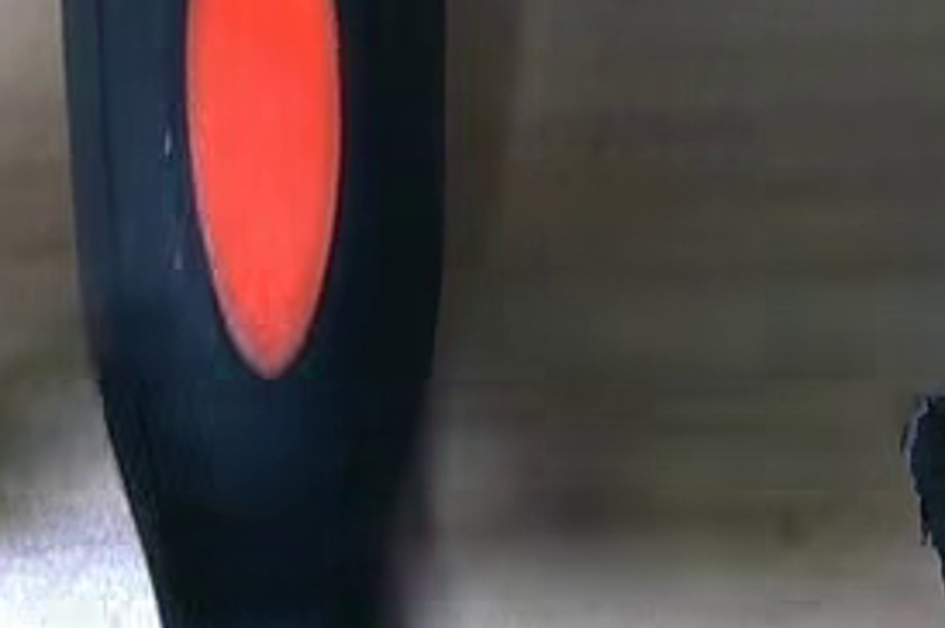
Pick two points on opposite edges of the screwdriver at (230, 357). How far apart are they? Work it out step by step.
Actual size ≈ 2.3 cm
Edge pixels: (95, 363), (429, 350)
Size in the image = sqrt((429 - 95)^2 + (363 - 350)^2) = 334 px
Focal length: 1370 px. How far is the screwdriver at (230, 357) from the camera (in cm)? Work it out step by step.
Depth = focal length * actual size / size in the image = 1370 * 2.3 / 334 = 9.4 cm
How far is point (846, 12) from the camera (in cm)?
10.3
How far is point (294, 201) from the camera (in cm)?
8.5
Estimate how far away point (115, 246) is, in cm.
8.8
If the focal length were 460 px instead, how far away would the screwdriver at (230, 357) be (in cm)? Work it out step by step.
Depth = focal length * actual size / size in the image = 460 * 2.3 / 334 = 3.2 cm
